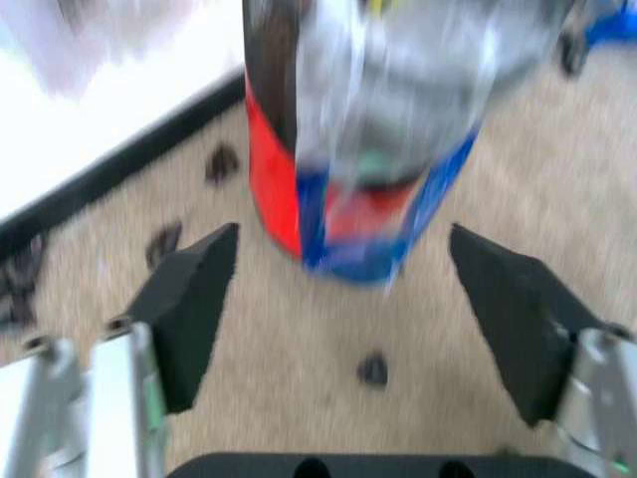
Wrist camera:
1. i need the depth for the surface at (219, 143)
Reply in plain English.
From where the picture was taken, the surface at (219, 143) is about 56.8 centimeters away.
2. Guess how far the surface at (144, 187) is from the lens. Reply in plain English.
The estimated depth of the surface at (144, 187) from the camera is 52.4 centimeters.
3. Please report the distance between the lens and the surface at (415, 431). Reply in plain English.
The surface at (415, 431) sits 41.4 centimeters from the camera.
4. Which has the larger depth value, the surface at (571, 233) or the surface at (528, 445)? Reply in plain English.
For the surface at (571, 233) versus the surface at (528, 445), the deeper object is the surface at (571, 233).
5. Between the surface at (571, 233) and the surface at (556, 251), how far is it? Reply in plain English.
As the crow flies, the surface at (556, 251) to the surface at (571, 233) is 4.6 centimeters.
